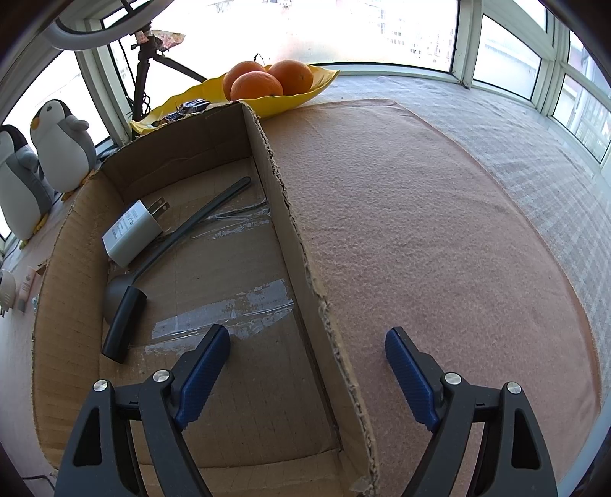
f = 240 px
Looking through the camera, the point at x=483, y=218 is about 16 centimeters away.
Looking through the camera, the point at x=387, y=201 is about 17 centimeters away.
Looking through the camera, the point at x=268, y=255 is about 15 centimeters away.
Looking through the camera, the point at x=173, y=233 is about 16 centimeters away.
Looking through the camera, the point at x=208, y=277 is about 14 centimeters away.
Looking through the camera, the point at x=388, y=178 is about 19 centimeters away.
